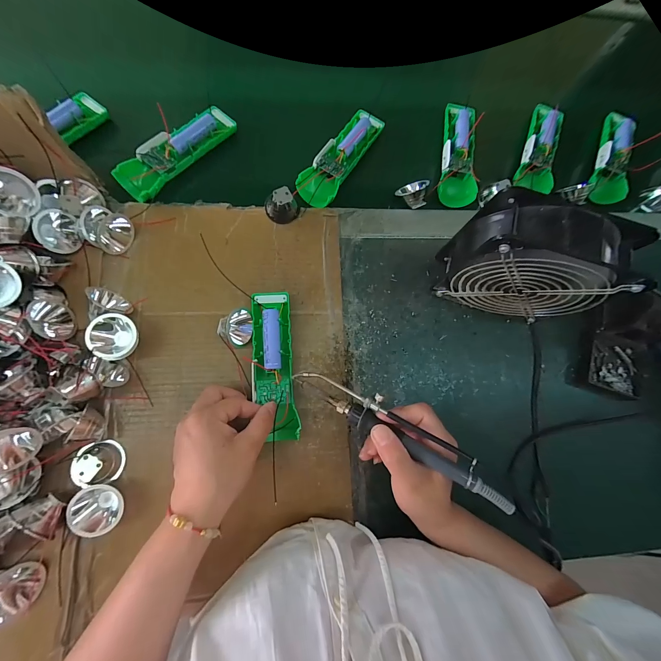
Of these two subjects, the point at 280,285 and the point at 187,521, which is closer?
the point at 187,521

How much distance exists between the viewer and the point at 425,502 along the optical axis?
25.3cm

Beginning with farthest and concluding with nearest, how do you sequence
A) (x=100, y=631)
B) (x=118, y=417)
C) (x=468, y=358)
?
1. (x=468, y=358)
2. (x=118, y=417)
3. (x=100, y=631)

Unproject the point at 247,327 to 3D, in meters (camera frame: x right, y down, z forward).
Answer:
(-0.093, -0.003, 0.336)

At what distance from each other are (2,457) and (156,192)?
293mm

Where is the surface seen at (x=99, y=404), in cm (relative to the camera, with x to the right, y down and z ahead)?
(-23.7, 7.6, 30.9)

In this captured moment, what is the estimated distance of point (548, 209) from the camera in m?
0.243

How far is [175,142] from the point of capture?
352 mm

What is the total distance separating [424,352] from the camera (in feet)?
1.204

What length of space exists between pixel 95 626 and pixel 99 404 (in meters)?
0.181

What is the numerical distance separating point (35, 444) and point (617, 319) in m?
0.576

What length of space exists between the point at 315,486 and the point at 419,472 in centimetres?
12.5

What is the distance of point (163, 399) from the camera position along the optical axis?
32.3 cm

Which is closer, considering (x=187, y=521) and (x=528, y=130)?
(x=187, y=521)

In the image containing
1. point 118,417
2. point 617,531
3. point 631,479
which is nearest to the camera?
point 118,417

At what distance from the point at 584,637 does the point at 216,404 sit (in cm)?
29.5

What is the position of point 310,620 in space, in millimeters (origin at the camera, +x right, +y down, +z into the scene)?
(-13, 189, 195)

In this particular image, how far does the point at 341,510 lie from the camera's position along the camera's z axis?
31.8cm

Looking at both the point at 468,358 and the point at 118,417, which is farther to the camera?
the point at 468,358

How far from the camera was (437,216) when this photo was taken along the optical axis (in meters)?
0.386

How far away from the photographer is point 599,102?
19.05 inches

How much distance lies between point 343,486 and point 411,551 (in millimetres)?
93

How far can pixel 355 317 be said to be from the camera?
367 millimetres
